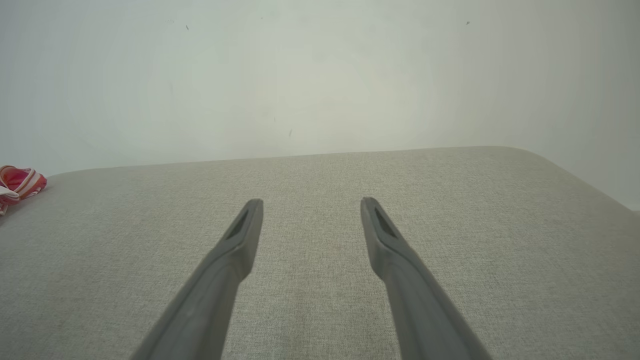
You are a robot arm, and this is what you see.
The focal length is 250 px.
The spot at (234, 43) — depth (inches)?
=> Around 20.4 inches.
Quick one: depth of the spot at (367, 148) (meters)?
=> Around 0.608 meters.
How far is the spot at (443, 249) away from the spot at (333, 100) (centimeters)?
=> About 44.0 centimeters apart.
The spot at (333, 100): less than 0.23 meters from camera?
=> no
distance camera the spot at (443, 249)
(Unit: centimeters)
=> It's 22.6 centimeters away.
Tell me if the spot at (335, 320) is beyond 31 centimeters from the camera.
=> no
